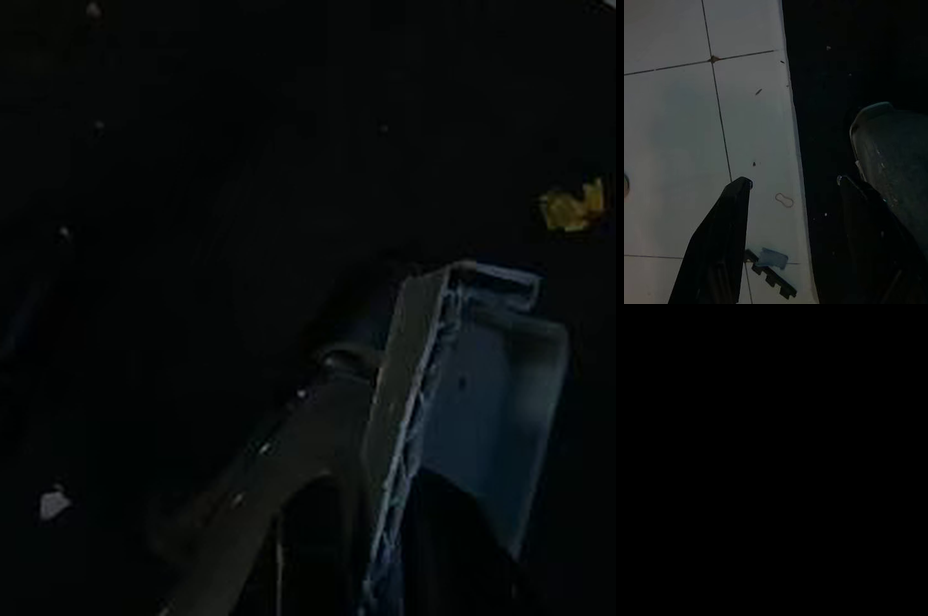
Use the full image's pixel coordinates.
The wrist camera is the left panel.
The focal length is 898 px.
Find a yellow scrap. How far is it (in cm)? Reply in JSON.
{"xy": [572, 202], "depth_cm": 61.1}
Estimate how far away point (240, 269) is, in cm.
62.4
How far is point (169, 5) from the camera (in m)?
0.615
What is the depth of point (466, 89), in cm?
60.9
